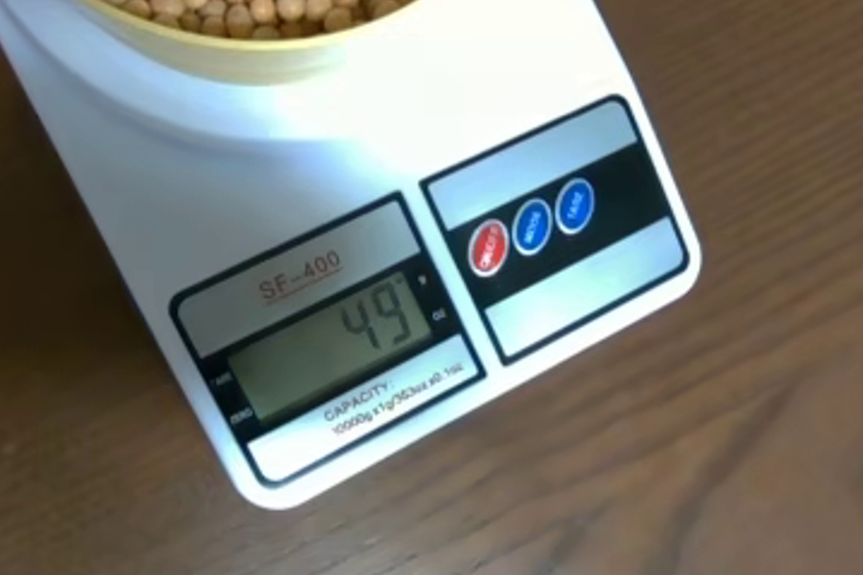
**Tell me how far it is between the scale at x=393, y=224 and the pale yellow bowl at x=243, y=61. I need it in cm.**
Approx. 5.8 cm.

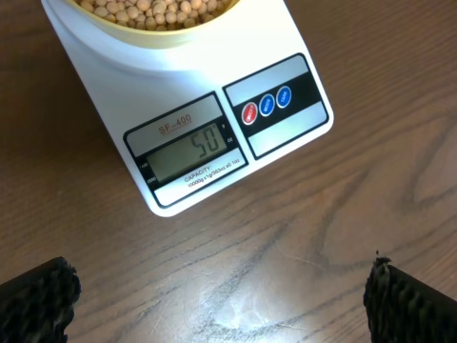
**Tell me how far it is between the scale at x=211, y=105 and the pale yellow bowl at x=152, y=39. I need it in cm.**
Approx. 5.9 cm.

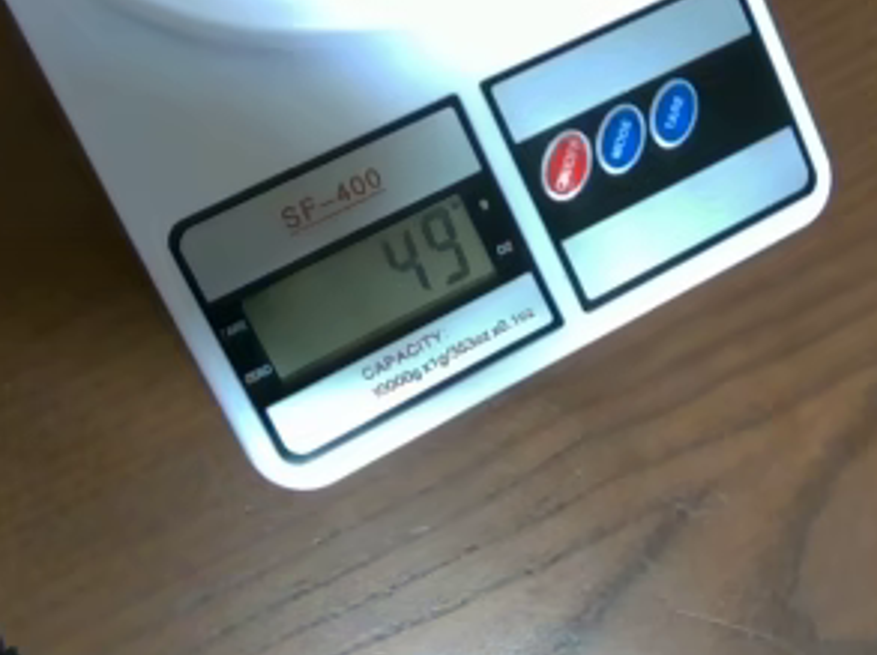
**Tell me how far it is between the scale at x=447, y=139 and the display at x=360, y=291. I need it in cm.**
Approx. 3.7 cm.

